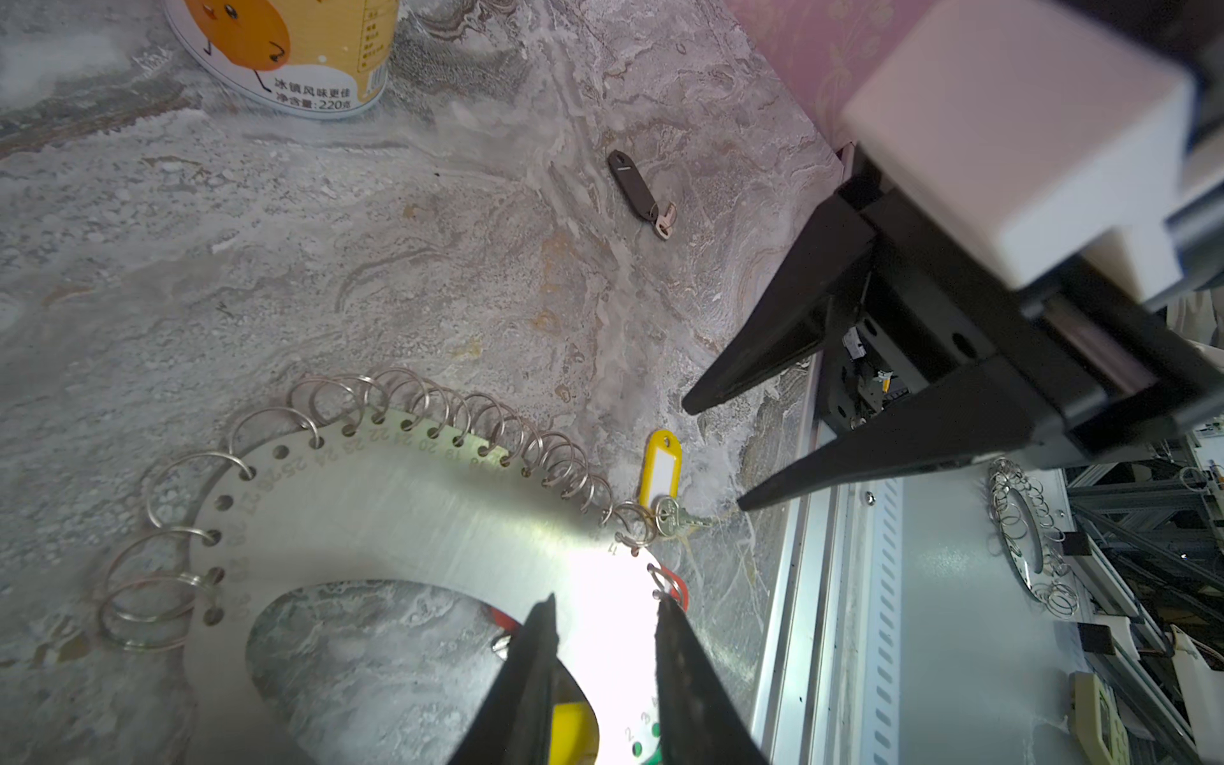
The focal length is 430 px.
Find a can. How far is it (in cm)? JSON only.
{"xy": [299, 54], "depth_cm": 15.3}
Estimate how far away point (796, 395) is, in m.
0.32
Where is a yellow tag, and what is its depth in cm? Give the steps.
Pixel: (660, 468)
Opposite edges: (658, 498), (666, 430)
Size in the image = sqrt((666 - 658)**2 + (498 - 430)**2) = 68 px
Real size ~ 3.4 cm
Depth = focal length * real size / size in the image = 430 * 3.4 / 68 = 21.5 cm
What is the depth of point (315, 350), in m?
0.15
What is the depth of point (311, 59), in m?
0.16
